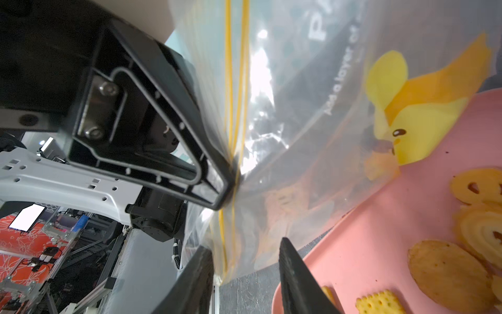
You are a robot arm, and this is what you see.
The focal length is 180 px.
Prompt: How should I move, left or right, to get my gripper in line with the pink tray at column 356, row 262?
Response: Right

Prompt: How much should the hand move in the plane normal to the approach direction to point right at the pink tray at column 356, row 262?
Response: 106 mm to the right, 78 mm down

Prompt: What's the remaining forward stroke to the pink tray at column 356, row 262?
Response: Approximately 47 mm

